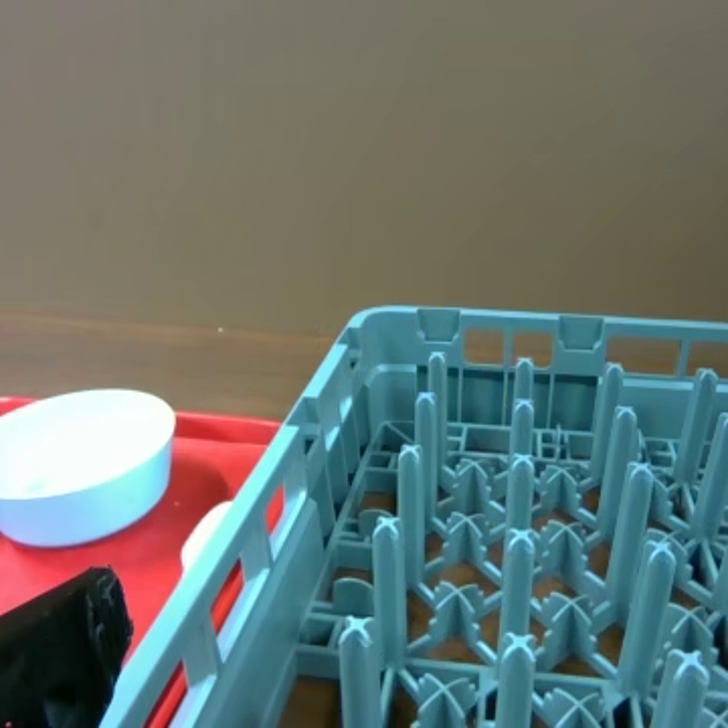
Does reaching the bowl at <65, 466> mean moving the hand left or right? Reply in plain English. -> Measured against the claw, the bowl at <65, 466> lies left.
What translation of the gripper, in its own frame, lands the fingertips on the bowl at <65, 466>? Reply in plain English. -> Using the gripper's own axes, the move from the fingertips to the bowl at <65, 466> is 24.2 centimetres left, 16.4 centimetres down and 28.0 centimetres forward.
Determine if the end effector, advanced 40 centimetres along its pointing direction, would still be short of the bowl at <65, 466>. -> nope
